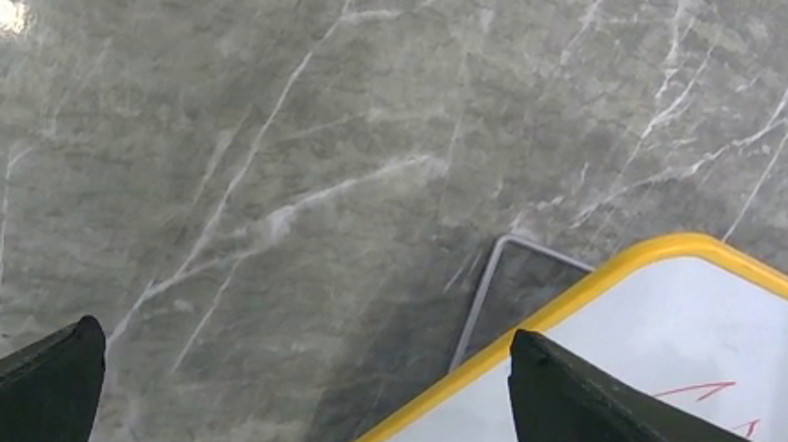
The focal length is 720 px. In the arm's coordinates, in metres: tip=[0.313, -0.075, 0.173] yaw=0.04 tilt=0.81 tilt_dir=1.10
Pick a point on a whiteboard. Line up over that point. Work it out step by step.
Whiteboard: at (685, 319)
Going straight down, the gripper lands at: (139, 232)
Gap right in the image ≈ 0.147 m
Gap up in the image ≈ -0.018 m
Image right, in the arm's axes = (cos(yaw), sin(yaw)) = (cos(0.04), sin(0.04)) = (0.999, 0.040)
Image up, in the arm's axes = (-sin(yaw), cos(yaw)) = (-0.040, 0.999)
Move = gap right × image right + gap up × image up = 0.147 × (0.999, 0.040) + (-0.018) × (-0.040, 0.999) = (0.148, -0.012) m
Target = tip + move = (0.313, -0.075) + (0.148, -0.012) = (0.461, -0.087) m
Length of the move = √(0.148² + (-0.012)²) = 0.148 m
Lined up already (within 0.02 m)? 0.148 ≥ 0.02, so no
